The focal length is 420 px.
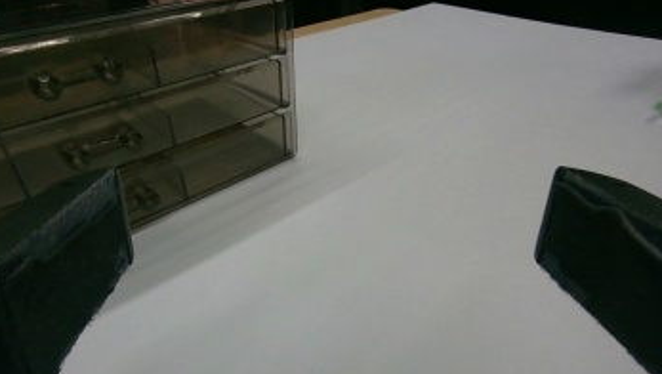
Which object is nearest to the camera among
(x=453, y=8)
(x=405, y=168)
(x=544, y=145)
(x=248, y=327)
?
(x=248, y=327)

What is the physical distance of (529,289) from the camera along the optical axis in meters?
0.192

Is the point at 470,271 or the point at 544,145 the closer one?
the point at 470,271

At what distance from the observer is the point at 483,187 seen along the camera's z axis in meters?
0.257

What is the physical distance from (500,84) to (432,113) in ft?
0.322

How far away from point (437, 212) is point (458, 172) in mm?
47

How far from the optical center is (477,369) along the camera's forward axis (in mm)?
159

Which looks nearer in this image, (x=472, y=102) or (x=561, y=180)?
(x=561, y=180)

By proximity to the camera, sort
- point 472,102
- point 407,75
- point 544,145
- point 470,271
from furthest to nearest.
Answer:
point 407,75 → point 472,102 → point 544,145 → point 470,271

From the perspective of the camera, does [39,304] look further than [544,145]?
No

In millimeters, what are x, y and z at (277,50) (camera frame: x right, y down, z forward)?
(-31, -78, 238)

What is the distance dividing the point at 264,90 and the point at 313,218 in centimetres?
8.1

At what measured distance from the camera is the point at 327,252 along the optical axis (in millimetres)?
208

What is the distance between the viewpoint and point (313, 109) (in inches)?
13.64

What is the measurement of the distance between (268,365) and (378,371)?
0.139ft

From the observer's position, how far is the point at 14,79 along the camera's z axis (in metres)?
0.154

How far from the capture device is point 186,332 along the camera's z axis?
16.7 cm

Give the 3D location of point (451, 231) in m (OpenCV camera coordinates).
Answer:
(0.063, 0.024, 0.223)

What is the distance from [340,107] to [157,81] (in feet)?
0.590

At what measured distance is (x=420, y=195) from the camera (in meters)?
0.249

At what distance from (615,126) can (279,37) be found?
264 millimetres

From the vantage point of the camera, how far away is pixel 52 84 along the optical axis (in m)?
0.162

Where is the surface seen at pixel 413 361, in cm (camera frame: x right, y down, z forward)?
(3.1, 6.7, 16.0)
